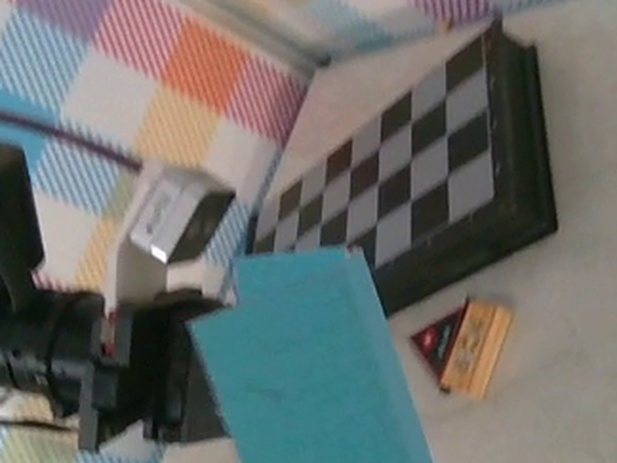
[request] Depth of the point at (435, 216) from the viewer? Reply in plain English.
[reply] Estimated at 53.6 cm.
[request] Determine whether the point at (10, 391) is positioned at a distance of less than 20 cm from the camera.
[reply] no
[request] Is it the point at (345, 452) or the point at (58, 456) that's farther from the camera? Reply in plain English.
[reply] The point at (58, 456) is further away.
